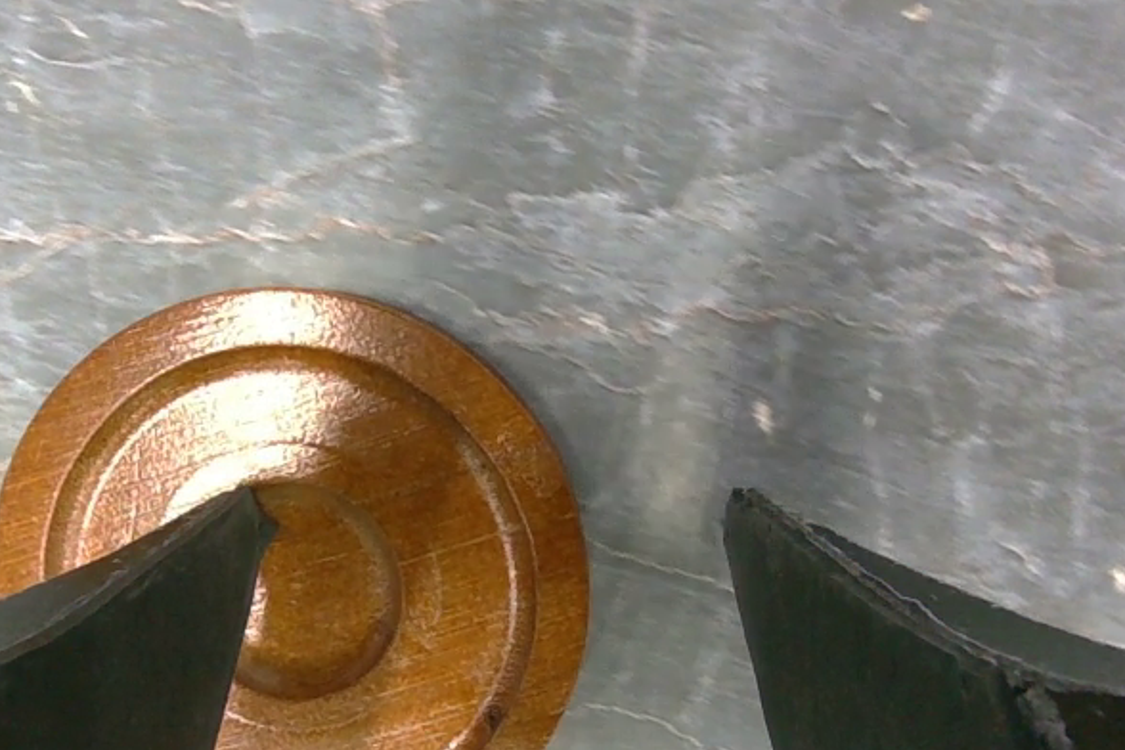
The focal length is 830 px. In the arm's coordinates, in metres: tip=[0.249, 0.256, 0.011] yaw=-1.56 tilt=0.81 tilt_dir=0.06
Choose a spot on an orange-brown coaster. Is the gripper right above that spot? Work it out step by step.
Orange-brown coaster: pixel (418, 527)
Where the gripper would land: (489, 501)
Offset right in the image ≈ -0.013 m
Offset up in the image ≈ -0.005 m
Image right, in the arm's axes = (cos(yaw), sin(yaw)) = (cos(-1.56), sin(-1.56)) = (0.011, -1.000)
Image up, in the arm's axes = (-sin(yaw), cos(yaw)) = (1.000, 0.011)
Move = offset right × image right + offset up × image up = -0.013 × (0.011, -1.000) + (-0.005) × (1.000, 0.011) = (-0.005, 0.013) m
Target = tip + move = (0.249, 0.256) + (-0.005, 0.013) = (0.244, 0.269) m
Length of the move = √((-0.005)² + 0.013²) = 0.014 m
Lined up (within 0.02 m)? 0.014 < 0.02, so yes
